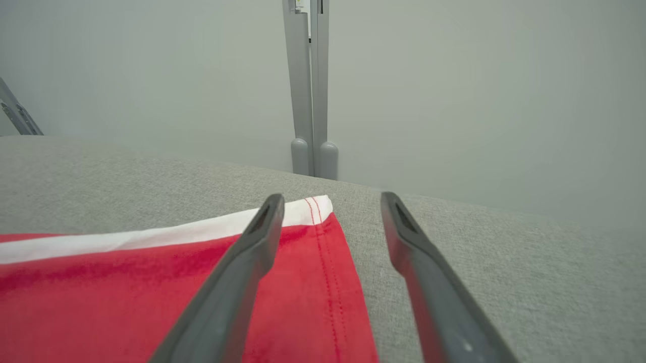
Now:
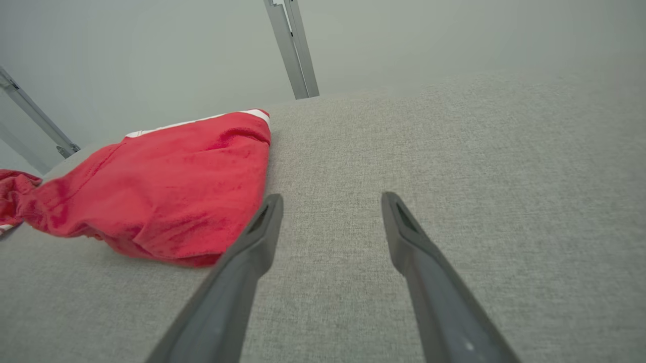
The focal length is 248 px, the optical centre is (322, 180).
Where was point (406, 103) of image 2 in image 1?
hidden
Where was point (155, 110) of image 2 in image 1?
[110, 100]
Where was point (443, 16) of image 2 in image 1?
[511, 98]
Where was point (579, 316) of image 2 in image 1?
out of view
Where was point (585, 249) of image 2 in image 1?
out of view
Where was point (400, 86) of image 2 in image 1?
[460, 253]
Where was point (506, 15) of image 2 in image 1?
[594, 122]
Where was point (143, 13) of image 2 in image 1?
out of view
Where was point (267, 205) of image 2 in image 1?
on the gripper
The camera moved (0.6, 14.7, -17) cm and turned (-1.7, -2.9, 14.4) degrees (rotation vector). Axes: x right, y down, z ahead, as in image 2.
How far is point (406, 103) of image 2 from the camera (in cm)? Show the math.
In image 1: hidden, so can't triangulate
Depth ≈ 29.2 cm
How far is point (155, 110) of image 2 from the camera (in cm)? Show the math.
In image 1: (110, 100)
Lens distortion: too large to triangulate
Depth ≈ 80.9 cm
